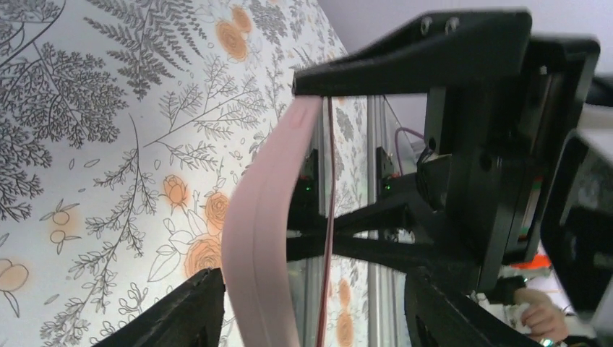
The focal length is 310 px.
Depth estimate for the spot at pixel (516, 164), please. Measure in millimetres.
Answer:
Roughly 122 mm.
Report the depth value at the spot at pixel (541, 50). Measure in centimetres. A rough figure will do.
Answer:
I'd estimate 12 cm.
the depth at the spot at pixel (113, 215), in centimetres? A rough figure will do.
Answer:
About 17 cm.
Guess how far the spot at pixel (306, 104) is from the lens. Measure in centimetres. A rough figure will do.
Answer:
About 12 cm.
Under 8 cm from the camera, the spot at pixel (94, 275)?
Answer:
No.
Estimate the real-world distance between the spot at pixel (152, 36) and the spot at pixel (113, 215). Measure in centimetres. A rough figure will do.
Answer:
The distance is about 13 cm.
